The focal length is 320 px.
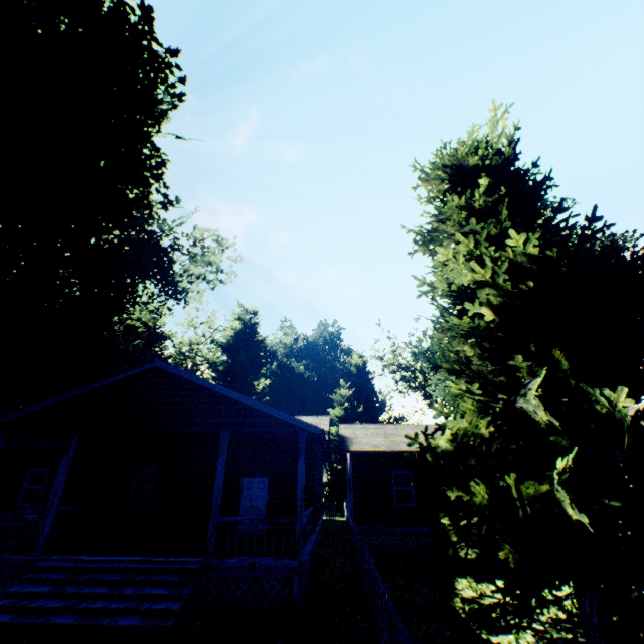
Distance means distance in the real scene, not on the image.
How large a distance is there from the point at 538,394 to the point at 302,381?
5447 cm

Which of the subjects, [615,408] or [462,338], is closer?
[615,408]

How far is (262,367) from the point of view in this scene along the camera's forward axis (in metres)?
41.7

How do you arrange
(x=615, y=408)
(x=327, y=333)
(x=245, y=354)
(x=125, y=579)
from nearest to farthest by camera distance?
1. (x=615, y=408)
2. (x=125, y=579)
3. (x=245, y=354)
4. (x=327, y=333)

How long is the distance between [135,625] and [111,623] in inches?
22.1

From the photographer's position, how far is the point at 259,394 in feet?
127

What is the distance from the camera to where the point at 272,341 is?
6862 centimetres

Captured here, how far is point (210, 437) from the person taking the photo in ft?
39.2

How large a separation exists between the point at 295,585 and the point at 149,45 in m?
22.4

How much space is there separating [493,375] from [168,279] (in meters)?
28.4

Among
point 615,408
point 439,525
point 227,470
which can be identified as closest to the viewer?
point 615,408

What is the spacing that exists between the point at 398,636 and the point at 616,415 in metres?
4.53

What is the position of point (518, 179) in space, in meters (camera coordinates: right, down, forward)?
(5.00, -3.62, 8.19)

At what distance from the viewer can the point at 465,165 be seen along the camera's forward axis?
9.38 meters

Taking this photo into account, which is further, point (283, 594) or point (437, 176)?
point (437, 176)

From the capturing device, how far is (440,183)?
10.2 meters

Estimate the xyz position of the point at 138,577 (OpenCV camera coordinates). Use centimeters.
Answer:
(-477, 662, 836)

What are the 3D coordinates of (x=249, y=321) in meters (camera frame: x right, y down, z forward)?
(-9.84, -0.07, 43.44)

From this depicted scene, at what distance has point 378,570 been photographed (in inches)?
483

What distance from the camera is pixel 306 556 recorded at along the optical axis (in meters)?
9.30

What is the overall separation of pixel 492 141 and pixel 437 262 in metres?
3.91

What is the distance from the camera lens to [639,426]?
6027 millimetres

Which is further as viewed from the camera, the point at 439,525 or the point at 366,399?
the point at 366,399
